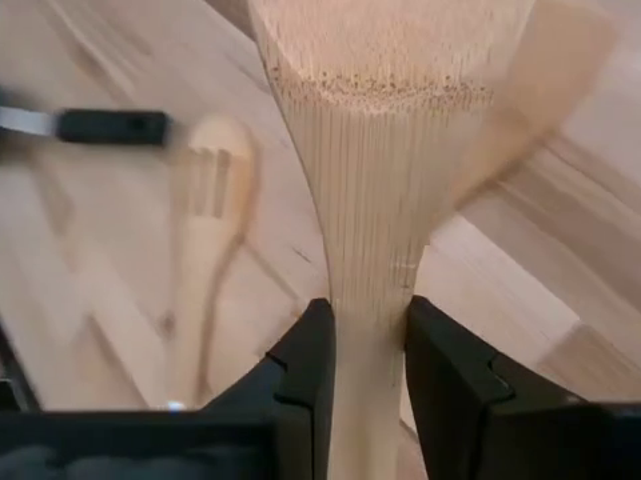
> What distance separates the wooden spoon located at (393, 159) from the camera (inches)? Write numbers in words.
Four inches
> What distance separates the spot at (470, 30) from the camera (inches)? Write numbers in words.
Three inches
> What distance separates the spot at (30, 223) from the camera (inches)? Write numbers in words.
Fifteen inches
